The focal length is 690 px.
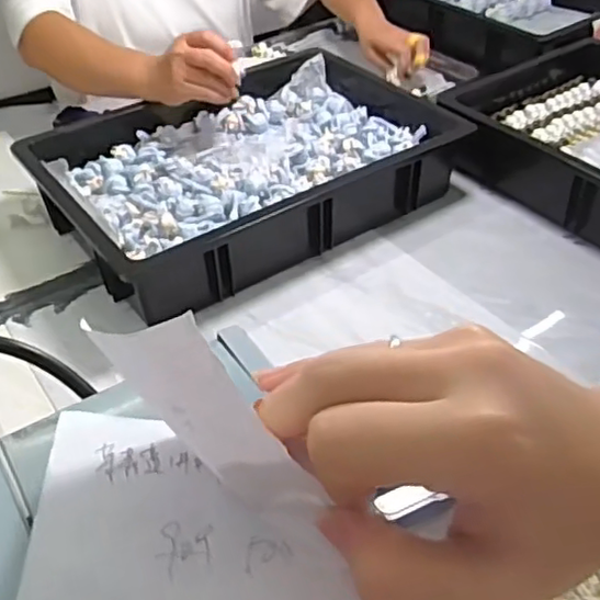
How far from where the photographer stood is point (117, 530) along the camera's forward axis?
203 millimetres

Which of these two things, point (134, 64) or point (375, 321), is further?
point (134, 64)

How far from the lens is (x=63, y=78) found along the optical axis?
0.88 m

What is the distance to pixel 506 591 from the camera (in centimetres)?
17.8

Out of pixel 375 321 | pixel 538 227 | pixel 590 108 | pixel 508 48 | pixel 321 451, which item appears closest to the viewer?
pixel 321 451

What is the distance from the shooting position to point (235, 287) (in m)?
0.69

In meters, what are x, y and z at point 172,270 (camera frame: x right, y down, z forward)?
(-0.121, -0.028, 0.657)

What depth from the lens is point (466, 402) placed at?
0.567 feet

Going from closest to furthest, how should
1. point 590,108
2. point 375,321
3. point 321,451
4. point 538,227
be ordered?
point 321,451
point 375,321
point 538,227
point 590,108

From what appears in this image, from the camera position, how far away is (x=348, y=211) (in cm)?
72.4

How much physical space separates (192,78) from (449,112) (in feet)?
0.98

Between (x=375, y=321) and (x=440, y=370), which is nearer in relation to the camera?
(x=440, y=370)

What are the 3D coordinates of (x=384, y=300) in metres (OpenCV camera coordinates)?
(0.085, 0.000, 0.690)

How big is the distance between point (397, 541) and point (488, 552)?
24 mm

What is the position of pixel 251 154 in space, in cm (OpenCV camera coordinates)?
(-6.0, -18.1, 85.1)

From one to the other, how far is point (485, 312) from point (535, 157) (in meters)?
0.20

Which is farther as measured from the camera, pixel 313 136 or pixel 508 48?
pixel 508 48

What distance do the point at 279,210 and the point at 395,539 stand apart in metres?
0.53

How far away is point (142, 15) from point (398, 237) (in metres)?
0.53

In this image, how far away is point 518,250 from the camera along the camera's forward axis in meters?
0.76

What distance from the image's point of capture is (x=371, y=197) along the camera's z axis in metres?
0.75

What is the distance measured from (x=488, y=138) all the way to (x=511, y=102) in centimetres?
14.2

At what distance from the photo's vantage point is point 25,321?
0.69 metres
